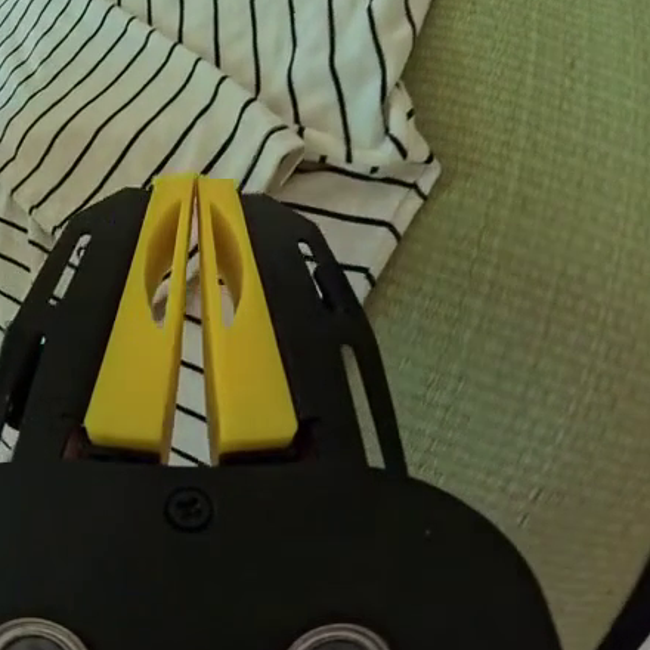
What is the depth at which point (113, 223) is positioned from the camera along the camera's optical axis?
8.4 cm

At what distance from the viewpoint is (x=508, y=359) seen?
0.199 m

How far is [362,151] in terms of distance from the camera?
7.22 inches

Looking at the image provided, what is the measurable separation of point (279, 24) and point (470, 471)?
10.04 inches

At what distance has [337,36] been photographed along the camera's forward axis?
0.181 meters

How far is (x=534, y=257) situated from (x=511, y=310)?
2.7 centimetres

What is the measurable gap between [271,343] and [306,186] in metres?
0.139

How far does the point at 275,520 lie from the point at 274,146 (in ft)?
0.565

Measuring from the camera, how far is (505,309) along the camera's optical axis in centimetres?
19.8

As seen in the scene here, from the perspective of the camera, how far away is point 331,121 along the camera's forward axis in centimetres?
18.5

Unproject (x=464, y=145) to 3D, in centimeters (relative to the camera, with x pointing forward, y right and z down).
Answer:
(19.3, 7.4, -8.2)

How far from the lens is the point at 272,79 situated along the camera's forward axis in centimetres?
19.2

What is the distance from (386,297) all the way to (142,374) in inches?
5.86

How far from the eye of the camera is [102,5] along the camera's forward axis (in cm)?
19.4

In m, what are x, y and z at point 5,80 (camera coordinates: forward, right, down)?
(0.206, -0.239, -0.175)

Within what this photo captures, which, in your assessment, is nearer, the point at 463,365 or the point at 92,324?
the point at 92,324

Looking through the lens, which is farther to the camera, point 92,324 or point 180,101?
point 180,101

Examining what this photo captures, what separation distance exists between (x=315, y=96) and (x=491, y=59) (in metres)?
0.101

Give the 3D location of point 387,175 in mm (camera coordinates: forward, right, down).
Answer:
(189, 32, -68)

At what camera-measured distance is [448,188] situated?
0.643 feet
